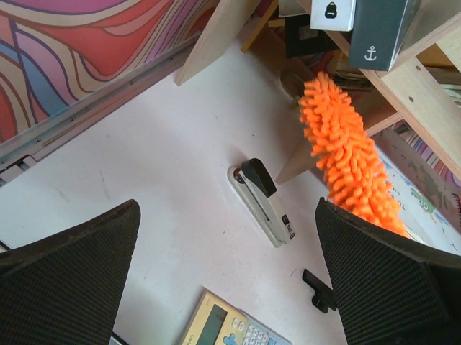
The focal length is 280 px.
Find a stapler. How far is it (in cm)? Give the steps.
Location: (250, 179)
Opposite edges: (241, 163), (287, 242)
Apparent size = sqrt((287 - 241)^2 + (242 - 163)^2) = 91 px
Actual size ≈ 14.3 cm
Distance = focal length * actual size / apparent size = 280 * 14.3 / 91 = 44.0 cm
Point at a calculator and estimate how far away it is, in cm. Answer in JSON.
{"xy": [218, 323], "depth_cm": 35.8}
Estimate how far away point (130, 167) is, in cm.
39.3
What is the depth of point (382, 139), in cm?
49.5
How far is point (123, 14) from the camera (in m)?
0.37
